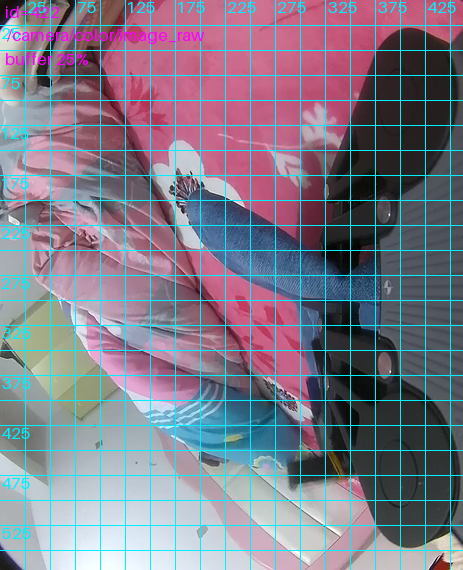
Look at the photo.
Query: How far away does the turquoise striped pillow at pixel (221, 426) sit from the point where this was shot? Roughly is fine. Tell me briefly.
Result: Somewhere near 70 centimetres.
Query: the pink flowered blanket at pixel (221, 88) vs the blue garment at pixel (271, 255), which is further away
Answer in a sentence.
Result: The pink flowered blanket lies farther out.
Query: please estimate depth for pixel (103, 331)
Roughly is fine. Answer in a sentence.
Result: Its depth is about 64 centimetres.
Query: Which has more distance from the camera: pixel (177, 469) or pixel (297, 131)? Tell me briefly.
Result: pixel (177, 469)
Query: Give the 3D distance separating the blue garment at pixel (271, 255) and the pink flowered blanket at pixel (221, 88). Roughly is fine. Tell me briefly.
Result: Around 24 centimetres.
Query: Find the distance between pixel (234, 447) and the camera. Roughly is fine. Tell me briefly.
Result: Roughly 73 centimetres.
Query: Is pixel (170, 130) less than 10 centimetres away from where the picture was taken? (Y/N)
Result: N
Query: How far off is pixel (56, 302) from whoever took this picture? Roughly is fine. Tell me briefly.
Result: Roughly 176 centimetres from the viewpoint.
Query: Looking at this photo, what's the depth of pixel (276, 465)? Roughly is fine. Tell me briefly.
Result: 73 centimetres or so.
